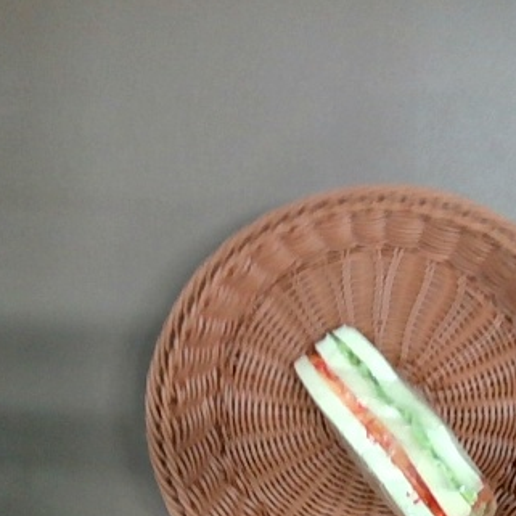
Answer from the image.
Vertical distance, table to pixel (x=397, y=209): 2 inches.
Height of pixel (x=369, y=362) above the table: 2 inches.
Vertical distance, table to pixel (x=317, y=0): 0 inches.
